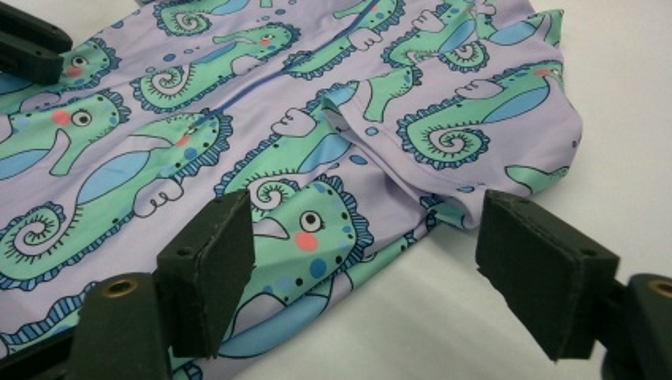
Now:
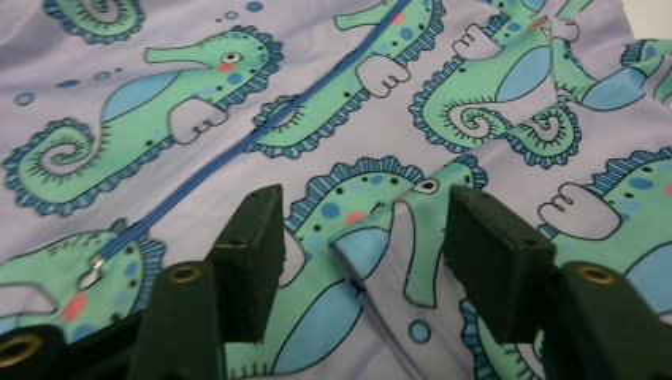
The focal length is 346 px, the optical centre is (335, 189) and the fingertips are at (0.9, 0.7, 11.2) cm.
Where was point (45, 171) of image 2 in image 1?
[158, 92]
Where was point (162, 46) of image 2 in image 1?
[223, 35]
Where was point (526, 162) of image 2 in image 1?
[450, 68]
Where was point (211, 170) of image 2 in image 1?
[259, 84]
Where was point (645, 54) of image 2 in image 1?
[535, 16]
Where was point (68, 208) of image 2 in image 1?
[174, 109]
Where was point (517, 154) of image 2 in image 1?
[444, 64]
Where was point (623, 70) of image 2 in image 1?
[519, 23]
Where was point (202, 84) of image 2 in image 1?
[250, 49]
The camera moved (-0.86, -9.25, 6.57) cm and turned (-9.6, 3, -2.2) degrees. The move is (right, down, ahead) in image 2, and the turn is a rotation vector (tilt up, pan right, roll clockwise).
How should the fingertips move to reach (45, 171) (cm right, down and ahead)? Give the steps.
In image 1: (158, 92)
Lens distortion: small
With the camera's turn undone = (158, 92) rotated by (9.6, -3, 2.2) degrees = (127, 14)
Shift in y = 14 − 171 = -157 px
Pixels from centre = 14 − 189 = -175 px
Depth = (focal length × move down − pixels from centre × move ahead) / shift = (346 × (-9.25) − (-175) × 6.57) / (-157) = (-3200.5 − (-1149.75)) / (-157) = -2050.75 / (-157) = 13.1 cm
Right of the camera = (x − centre x) × depth / focal length = (45 − 335) × 13.1 / 346 = -11.0 cm
Down from the camera = (y − centre y) × depth / focal length = (171 − 189) × 13.1 / 346 = -0.7 cm
Offset = (right, down, depth) − fingertips = (-11.0, -0.7, 13.1) − (0.9, 0.7, 11.2) = (-11.9, -1.4, 1.9) cm
Between the fingers? no
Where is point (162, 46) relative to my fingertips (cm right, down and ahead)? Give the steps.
In image 1: (223, 35)
Lens distortion: small
With the camera's turn undone = (223, 35) rotated by (9.6, -3, 2.2) degrees = (198, -50)
Shift in y = -50 − 46 = -96 px
Pixels from centre = -50 − 189 = -239 px
Depth = (focal length × move down − pixels from centre × move ahead) / shift = (346 × (-9.25) − (-239) × 6.57) / (-96) = (-3200.5 − (-1570.23)) / (-96) = -1630.27 / (-96) = 17.0 cm
Right of the camera = (x − centre x) × depth / focal length = (162 − 335) × 17.0 / 346 = -8.5 cm
Down from the camera = (y − centre y) × depth / focal length = (46 − 189) × 17.0 / 346 = -7.0 cm
Offset = (right, down, depth) − fingertips = (-8.5, -7.0, 17.0) − (0.9, 0.7, 11.2) = (-9.4, -7.7, 5.8) cm
Between the fingers? no
